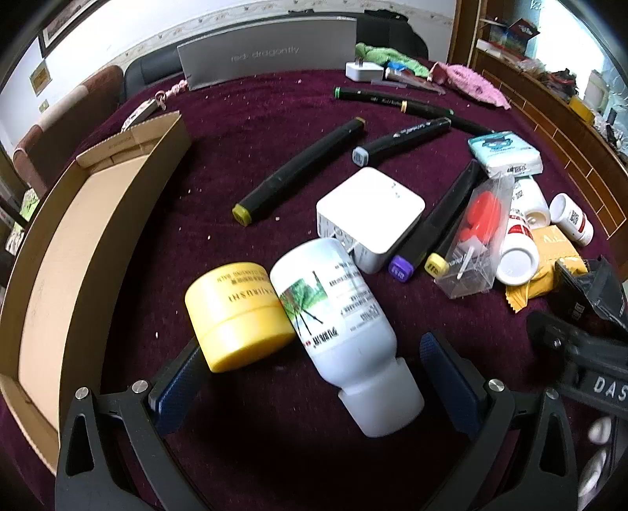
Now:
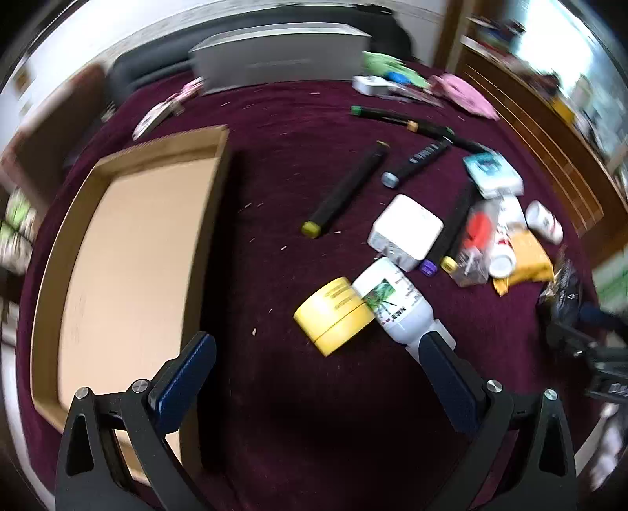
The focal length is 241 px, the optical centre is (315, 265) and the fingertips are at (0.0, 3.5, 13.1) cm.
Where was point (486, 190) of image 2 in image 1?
[494, 168]
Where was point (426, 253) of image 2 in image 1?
[395, 245]
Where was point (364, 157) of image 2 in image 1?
[331, 133]
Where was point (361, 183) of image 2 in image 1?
[322, 161]
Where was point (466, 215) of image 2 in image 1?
[466, 199]
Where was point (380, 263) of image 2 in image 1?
[308, 248]
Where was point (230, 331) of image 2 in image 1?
[134, 335]
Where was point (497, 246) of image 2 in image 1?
[509, 235]
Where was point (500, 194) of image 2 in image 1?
[512, 172]
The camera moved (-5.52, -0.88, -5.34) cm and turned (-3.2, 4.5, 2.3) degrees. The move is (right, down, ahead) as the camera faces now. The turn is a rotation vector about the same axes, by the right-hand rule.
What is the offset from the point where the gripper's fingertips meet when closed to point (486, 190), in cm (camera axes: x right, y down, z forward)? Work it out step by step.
Same point in image 1: (494, 168)
Lens distortion: too large to triangulate
Depth by eye: about 19.8 cm
Right of the camera: about 18.1 cm
Down from the camera: about -8.0 cm
Offset = (right, down, depth) - fingertips = (18.1, -8.0, 19.8) - (0.0, 3.5, 13.1) = (18.1, -11.5, 6.7) cm
Between the fingers? no
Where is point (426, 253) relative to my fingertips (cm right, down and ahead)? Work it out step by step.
Same point in image 1: (395, 245)
Lens distortion: too large to triangulate
Depth by eye: about 17.0 cm
Right of the camera: about 8.5 cm
Down from the camera: about -1.0 cm
Offset = (right, down, depth) - fingertips = (8.5, -1.0, 17.0) - (0.0, 3.5, 13.1) = (8.5, -4.5, 3.9) cm
Between the fingers? no
